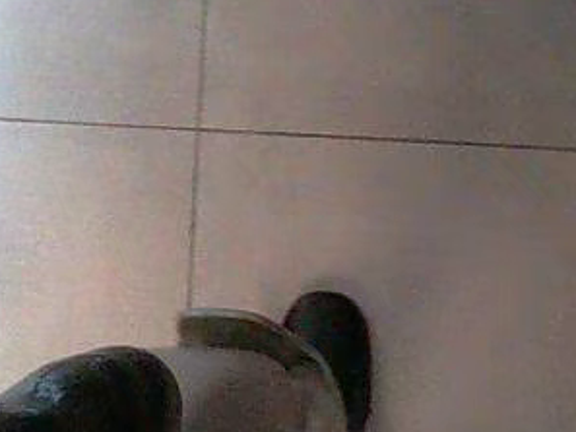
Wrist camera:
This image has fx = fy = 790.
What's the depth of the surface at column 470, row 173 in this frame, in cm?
56.8 cm

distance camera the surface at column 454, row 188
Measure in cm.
56.8 cm

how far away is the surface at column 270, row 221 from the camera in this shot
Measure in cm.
57.8 cm

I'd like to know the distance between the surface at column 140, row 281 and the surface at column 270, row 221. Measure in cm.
10.7 cm

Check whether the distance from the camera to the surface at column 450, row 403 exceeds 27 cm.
Yes

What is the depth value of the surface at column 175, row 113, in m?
0.587 m

